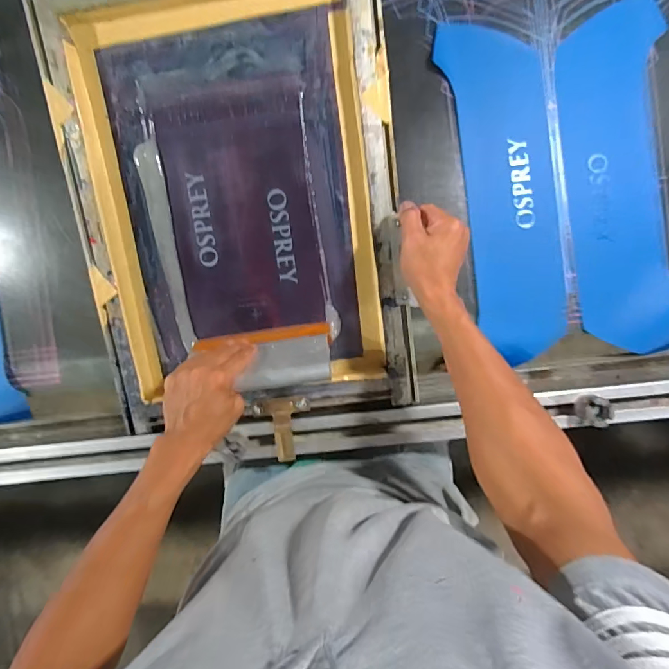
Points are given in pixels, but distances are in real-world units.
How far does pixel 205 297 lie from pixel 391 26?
1.537 ft

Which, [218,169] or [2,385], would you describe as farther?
[2,385]

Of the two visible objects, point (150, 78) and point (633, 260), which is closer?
point (150, 78)

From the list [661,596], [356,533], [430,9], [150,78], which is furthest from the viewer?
[430,9]

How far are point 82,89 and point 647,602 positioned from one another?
734 millimetres

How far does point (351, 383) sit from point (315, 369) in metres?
0.114

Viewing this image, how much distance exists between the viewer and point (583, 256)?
0.605 meters

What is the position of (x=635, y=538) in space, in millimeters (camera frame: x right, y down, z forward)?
(918, 617, 1364)

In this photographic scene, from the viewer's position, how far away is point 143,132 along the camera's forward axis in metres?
0.530

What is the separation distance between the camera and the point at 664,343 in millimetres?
612

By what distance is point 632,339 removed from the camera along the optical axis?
0.608 m

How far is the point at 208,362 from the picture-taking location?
1.557ft

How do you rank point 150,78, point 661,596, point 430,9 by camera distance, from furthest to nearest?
point 430,9 > point 150,78 > point 661,596

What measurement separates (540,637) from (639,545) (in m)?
1.475

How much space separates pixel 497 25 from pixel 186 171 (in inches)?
18.94

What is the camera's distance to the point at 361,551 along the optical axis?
1.092 feet

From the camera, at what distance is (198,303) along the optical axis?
58.8cm

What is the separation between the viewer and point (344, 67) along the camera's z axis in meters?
0.510

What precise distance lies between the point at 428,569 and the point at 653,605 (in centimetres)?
12.6

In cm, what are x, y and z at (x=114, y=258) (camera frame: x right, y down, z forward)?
(-30.4, -10.6, 55.5)

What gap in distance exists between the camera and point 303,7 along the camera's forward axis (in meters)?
0.495

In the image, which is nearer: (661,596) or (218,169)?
(661,596)

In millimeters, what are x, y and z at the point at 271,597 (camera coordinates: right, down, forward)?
(-46, 184, 302)
